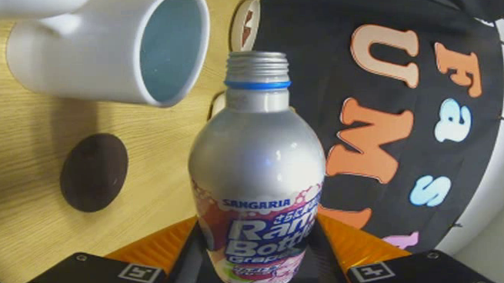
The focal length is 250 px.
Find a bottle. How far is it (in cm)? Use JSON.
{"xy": [255, 154], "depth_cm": 9.7}
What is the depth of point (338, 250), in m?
0.10
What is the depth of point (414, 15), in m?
0.69
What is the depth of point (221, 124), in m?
0.11
